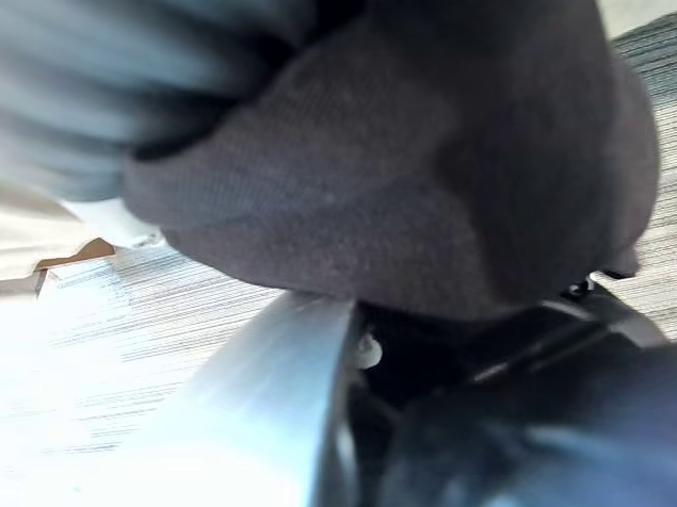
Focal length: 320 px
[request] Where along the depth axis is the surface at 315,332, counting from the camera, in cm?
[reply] About 6.6 cm.
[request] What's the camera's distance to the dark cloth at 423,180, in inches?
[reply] It's roughly 2.3 in from the lens.
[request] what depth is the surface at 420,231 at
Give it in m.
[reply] 0.062 m.
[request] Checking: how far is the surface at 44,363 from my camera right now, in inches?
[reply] Its depth is about 38.0 in.
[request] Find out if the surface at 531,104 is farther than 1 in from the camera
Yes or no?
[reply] yes
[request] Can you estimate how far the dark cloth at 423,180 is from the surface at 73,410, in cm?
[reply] Just about 131.6 cm.
